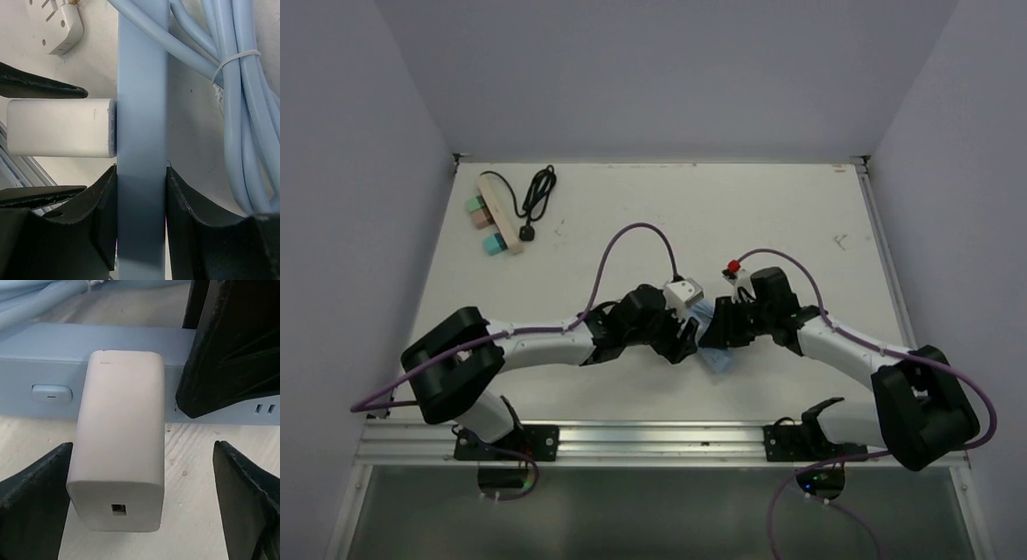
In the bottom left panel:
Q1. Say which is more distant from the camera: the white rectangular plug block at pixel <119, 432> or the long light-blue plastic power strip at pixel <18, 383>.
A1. the long light-blue plastic power strip

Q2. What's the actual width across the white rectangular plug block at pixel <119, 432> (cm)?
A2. 3.2 centimeters

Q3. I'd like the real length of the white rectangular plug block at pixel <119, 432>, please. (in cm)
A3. 7.7 centimeters

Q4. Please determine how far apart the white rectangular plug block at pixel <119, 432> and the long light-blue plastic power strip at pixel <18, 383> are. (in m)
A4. 0.066 meters

